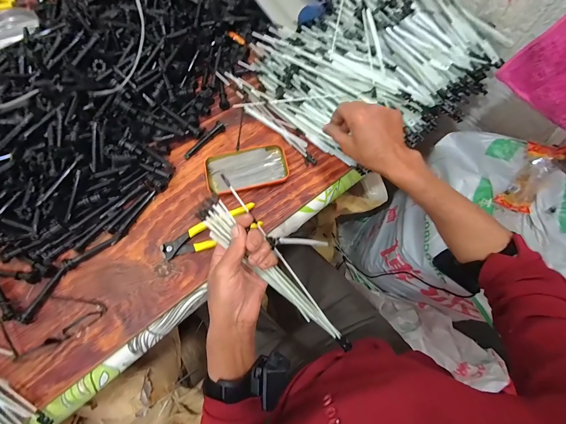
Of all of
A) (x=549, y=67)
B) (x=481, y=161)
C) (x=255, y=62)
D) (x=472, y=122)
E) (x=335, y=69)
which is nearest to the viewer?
(x=549, y=67)

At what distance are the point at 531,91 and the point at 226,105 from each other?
497 millimetres

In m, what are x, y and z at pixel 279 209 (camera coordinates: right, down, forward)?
(-0.006, -0.005, 0.488)

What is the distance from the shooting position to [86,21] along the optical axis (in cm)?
55.0

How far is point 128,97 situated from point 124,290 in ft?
1.143

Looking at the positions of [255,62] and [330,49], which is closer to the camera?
[330,49]

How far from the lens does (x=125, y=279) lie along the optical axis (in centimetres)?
45.2

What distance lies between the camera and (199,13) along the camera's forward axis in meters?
0.617

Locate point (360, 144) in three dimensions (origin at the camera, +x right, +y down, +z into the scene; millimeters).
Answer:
(108, -95, 391)

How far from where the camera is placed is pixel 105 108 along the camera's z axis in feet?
1.659

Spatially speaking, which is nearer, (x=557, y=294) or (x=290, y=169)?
(x=557, y=294)

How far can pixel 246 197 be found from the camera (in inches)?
19.47

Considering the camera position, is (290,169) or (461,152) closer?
(290,169)

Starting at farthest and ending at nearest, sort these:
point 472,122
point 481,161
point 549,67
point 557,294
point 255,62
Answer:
1. point 472,122
2. point 481,161
3. point 255,62
4. point 549,67
5. point 557,294

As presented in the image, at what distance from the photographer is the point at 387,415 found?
0.262 metres

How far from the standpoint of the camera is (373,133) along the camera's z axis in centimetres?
38.0

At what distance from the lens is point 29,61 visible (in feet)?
1.807

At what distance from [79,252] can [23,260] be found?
8.3cm

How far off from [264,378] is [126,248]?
31.4cm

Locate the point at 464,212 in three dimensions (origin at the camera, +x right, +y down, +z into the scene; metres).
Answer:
(0.236, 0.000, 0.363)

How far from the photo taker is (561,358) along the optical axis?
245mm

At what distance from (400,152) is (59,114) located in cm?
55.9

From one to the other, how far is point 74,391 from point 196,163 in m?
0.410
